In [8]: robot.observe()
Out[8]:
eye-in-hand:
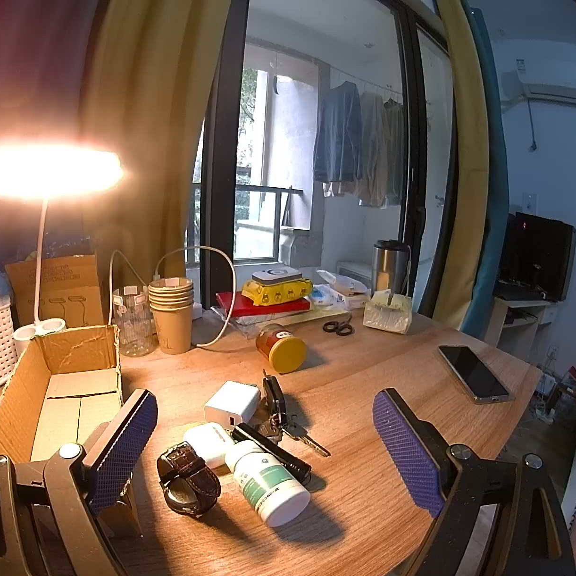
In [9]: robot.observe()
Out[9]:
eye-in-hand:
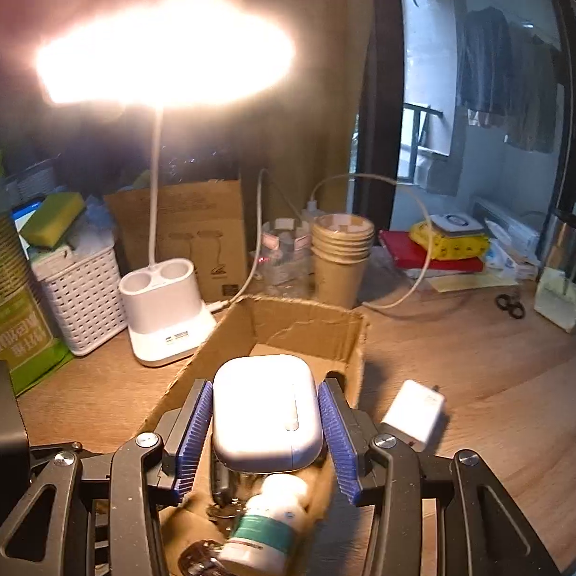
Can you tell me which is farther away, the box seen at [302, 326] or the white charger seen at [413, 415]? the box
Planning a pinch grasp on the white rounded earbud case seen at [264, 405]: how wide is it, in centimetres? 4 centimeters
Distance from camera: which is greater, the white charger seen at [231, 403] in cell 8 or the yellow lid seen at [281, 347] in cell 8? the yellow lid
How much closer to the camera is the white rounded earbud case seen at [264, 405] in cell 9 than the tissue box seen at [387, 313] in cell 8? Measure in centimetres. 43 centimeters
